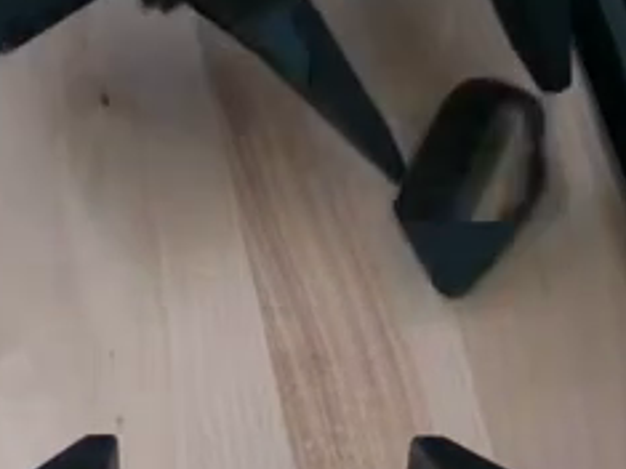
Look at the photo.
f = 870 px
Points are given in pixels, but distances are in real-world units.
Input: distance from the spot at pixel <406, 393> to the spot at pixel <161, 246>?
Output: Roughly 2.9 inches
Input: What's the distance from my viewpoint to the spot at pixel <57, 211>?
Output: Roughly 9.1 inches
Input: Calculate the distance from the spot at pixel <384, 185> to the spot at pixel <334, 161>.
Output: Roughly 0.6 inches
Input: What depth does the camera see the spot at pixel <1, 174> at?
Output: Roughly 9.3 inches
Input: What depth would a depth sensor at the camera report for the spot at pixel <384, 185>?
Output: Roughly 9.2 inches
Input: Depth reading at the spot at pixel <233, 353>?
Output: Roughly 8.6 inches
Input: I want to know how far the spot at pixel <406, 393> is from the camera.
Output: Roughly 8.4 inches
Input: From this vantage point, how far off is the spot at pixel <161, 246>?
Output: Roughly 9.0 inches
